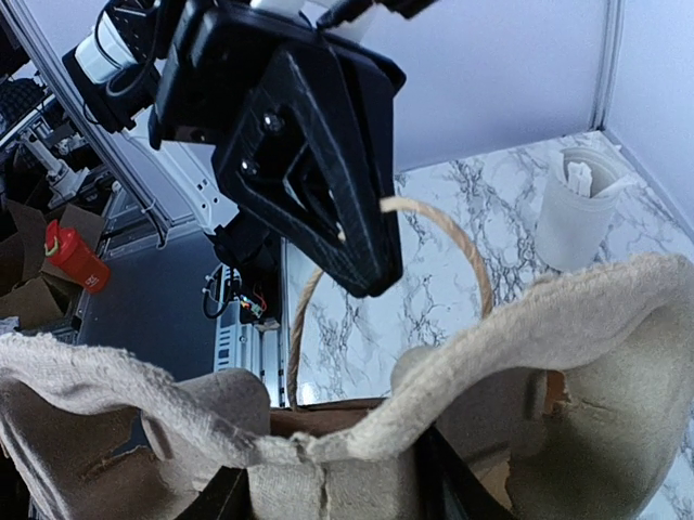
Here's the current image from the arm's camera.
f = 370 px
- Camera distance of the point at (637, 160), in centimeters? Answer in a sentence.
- It's roughly 57.5 cm from the lens.
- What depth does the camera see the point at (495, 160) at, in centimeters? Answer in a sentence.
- I'd estimate 66.7 cm.
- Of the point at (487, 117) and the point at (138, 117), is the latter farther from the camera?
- no
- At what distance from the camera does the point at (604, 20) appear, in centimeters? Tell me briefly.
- Approximately 49.9 cm.
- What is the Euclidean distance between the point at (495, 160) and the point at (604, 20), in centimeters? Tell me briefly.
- About 39.1 cm, straight-line.
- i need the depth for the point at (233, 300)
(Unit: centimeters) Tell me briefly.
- Somewhere near 61.4 cm.
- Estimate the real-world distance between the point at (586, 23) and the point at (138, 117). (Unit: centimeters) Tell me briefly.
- Straight line: 78.1 cm.
